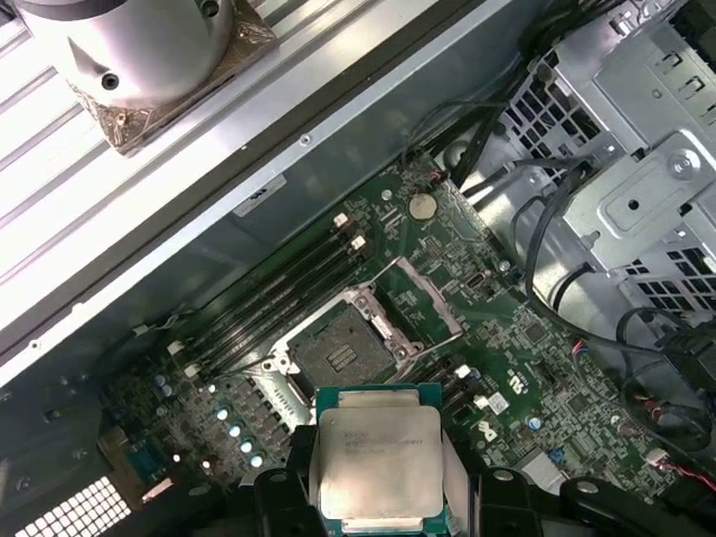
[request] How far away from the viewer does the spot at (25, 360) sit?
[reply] Around 17.9 cm
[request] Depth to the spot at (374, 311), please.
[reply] Around 31.8 cm
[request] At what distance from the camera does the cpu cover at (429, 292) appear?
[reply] Around 32.4 cm
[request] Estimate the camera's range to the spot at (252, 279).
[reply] Around 32.7 cm
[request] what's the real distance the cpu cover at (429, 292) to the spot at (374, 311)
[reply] Around 4.3 cm
